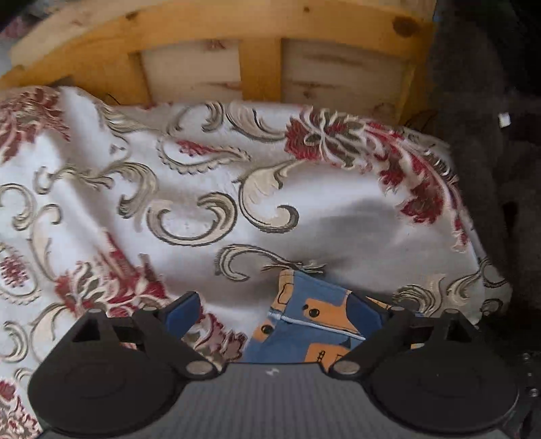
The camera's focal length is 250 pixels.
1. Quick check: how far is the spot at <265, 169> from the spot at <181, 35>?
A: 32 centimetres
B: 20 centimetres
B
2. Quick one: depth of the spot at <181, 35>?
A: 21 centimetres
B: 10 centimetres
A
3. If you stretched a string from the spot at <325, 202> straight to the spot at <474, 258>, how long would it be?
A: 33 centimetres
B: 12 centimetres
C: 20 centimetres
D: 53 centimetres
B
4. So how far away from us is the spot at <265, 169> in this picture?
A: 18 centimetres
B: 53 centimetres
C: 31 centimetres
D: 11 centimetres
A
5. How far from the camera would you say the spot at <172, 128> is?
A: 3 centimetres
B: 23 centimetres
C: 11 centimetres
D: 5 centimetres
B
